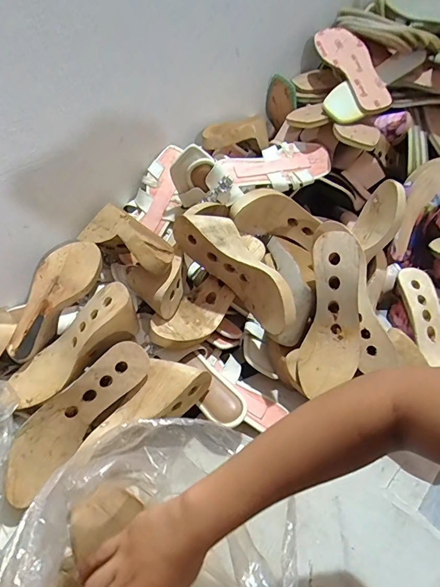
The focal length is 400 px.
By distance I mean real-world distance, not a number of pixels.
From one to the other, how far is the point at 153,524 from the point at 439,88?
0.851m

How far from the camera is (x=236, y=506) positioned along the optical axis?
0.323 metres

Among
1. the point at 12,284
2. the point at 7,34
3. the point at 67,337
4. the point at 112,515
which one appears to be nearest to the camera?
the point at 112,515

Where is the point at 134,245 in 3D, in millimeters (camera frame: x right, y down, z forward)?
(-115, -65, 535)

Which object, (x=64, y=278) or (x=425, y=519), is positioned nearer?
(x=425, y=519)

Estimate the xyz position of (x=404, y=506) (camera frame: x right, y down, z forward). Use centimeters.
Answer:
(23.4, 27.0, 50.2)

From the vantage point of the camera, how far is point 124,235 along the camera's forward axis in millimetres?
548

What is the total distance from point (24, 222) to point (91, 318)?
0.645 ft

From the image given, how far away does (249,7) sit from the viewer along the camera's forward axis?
26.55 inches

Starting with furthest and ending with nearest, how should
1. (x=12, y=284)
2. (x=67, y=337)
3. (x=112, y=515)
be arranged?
(x=12, y=284)
(x=67, y=337)
(x=112, y=515)

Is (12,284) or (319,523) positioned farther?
(12,284)

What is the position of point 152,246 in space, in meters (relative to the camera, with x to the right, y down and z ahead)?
(-0.092, -0.064, 0.542)

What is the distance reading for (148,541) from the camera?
338 millimetres

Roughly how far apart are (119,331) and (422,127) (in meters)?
0.722

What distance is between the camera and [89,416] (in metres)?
0.528

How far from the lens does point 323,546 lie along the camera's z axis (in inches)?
18.61

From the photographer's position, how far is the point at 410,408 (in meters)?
0.291

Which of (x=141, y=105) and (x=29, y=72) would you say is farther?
(x=141, y=105)

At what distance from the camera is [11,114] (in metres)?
0.518

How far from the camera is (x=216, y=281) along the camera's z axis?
0.625 m

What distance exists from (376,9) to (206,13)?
42.4cm

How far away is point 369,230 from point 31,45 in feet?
1.820

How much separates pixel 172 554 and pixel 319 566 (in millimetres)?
225
